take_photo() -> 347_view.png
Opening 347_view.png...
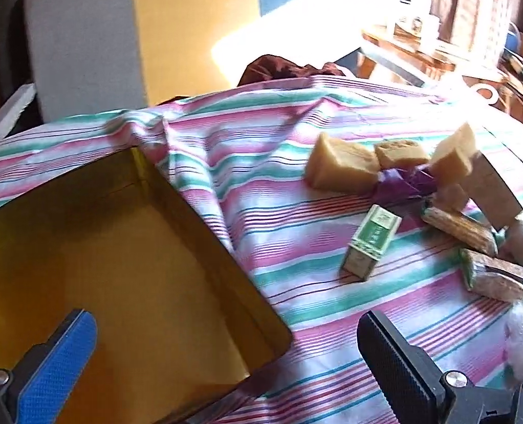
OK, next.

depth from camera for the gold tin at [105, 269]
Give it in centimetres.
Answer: About 27.1 centimeters.
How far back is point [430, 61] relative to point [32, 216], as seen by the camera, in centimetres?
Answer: Close to 60.5 centimeters.
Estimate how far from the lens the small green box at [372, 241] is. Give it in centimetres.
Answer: Roughly 27.0 centimeters from the viewpoint.
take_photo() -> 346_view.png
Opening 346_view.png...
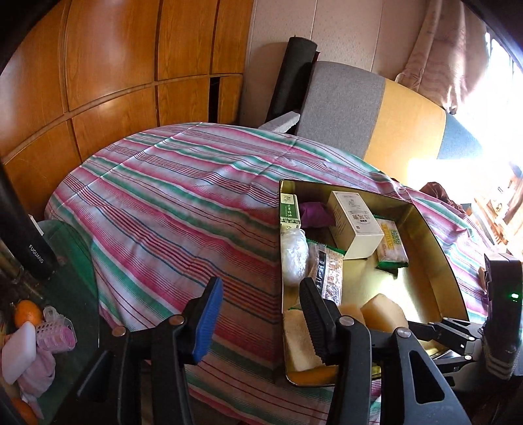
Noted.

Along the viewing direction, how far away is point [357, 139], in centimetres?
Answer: The depth is 84.1 centimeters.
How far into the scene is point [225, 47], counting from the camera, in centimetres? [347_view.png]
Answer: That's 89.5 centimeters.
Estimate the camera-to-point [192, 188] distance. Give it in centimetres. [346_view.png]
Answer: That's 34.7 centimeters.
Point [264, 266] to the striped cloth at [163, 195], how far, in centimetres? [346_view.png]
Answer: They're about 21.8 centimeters apart.
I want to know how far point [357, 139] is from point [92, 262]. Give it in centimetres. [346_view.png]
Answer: About 107.9 centimeters apart.
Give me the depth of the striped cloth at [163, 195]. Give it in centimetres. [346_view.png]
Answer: Somewhere near 32.3 centimeters.
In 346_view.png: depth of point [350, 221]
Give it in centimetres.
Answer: Maybe 25.1 centimeters.
